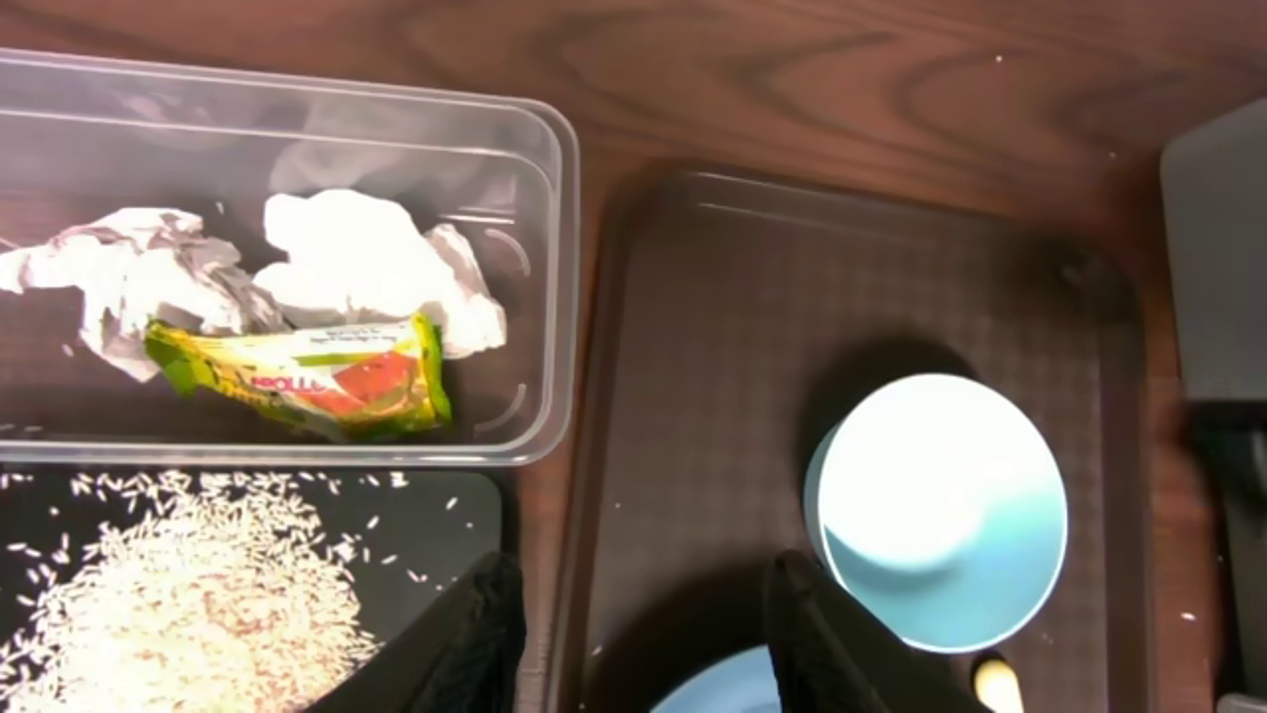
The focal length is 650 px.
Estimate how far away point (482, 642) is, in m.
0.073
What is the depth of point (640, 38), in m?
0.356
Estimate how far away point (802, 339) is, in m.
0.338
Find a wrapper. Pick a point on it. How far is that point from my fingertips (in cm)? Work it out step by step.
Where the fingertips would meet: pixel (633, 585), depth: about 9.5 cm
Wrapper: pixel (297, 373), depth: about 26.0 cm
Forward = object depth - fingertip depth = 26.0 - 9.5 = 16.5 cm
Right of the fingertips: about -13.8 cm
Down from the fingertips: about -2.7 cm
Distance = sqrt(forward^2 + right^2 + down^2) = sqrt(16.5^2 + (-13.8)^2 + (-2.7)^2) = 21.7 cm
